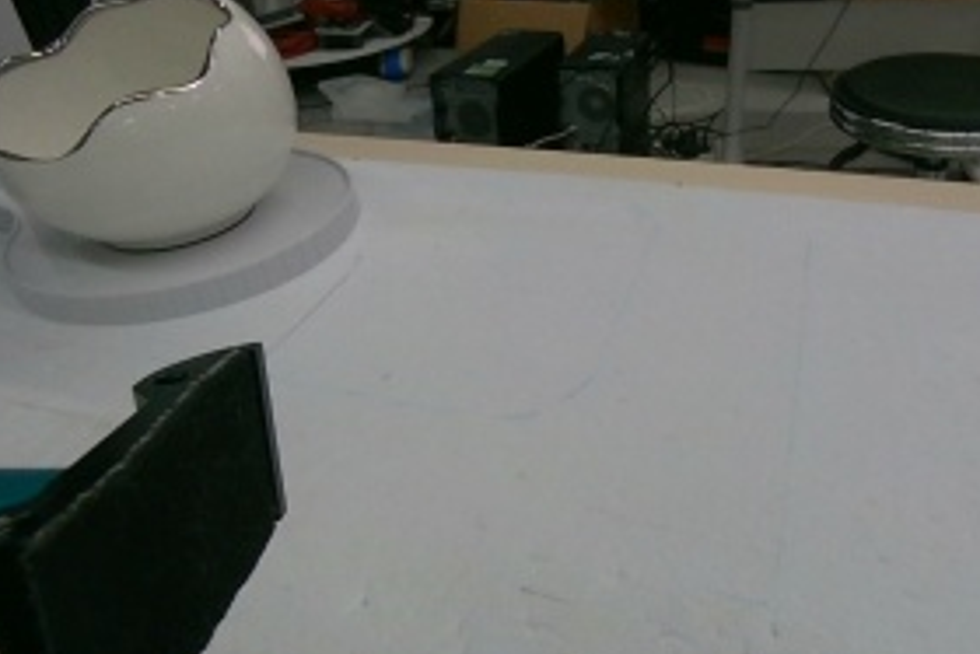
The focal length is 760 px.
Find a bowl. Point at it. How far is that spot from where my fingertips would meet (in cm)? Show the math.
Where the fingertips would meet: pixel (615, 386), depth ≈ 11.2 cm
Bowl: pixel (138, 124), depth ≈ 29.4 cm
Forward = object depth - fingertip depth = 29.4 - 11.2 = 18.2 cm
Right of the fingertips ≈ -17.1 cm
Down from the fingertips ≈ -9.1 cm
Total distance = √(forward² + right² + down²) = √(18.2² + (-17.1)² + (-9.1)²) = 26.6 cm
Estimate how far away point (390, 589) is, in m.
0.209
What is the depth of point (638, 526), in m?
0.222
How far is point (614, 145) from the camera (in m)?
1.784
